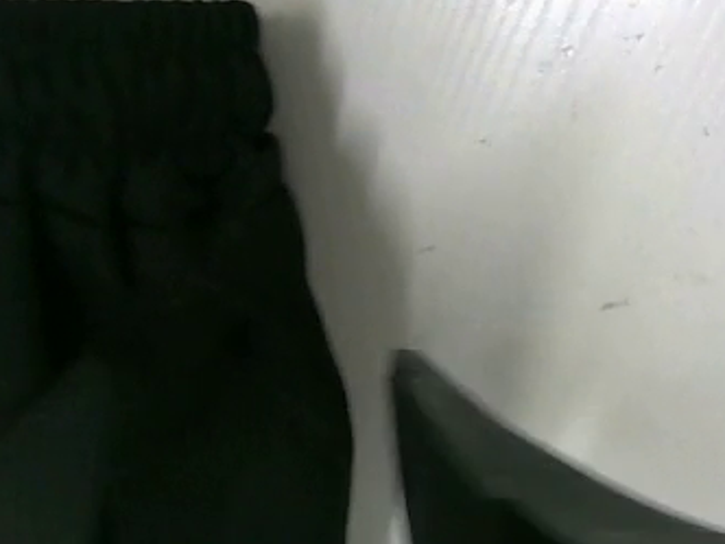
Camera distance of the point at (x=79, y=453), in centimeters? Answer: About 12.7 centimeters
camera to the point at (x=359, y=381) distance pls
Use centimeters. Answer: About 21.9 centimeters
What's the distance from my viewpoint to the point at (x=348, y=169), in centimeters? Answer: About 19.8 centimeters
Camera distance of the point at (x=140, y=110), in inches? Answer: About 6.8 inches
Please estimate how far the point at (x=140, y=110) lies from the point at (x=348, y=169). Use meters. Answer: About 0.050 meters
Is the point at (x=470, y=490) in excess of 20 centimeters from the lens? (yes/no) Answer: No
